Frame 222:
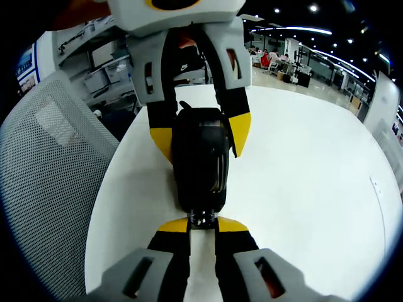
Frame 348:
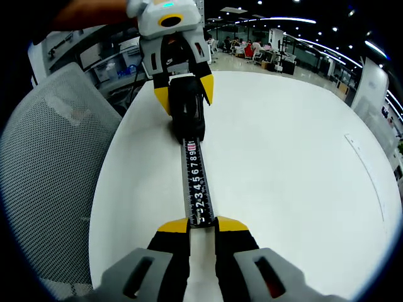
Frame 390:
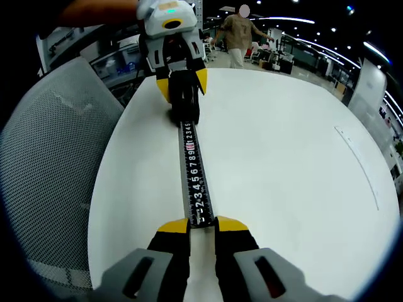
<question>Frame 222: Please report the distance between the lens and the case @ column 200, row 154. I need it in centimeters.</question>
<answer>9.5 centimetres.</answer>
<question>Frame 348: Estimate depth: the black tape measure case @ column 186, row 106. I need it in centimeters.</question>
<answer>16.1 centimetres.</answer>
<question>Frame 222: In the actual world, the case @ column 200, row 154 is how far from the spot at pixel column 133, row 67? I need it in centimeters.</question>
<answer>9.1 centimetres.</answer>
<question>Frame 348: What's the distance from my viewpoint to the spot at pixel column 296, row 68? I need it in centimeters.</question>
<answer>363.0 centimetres.</answer>
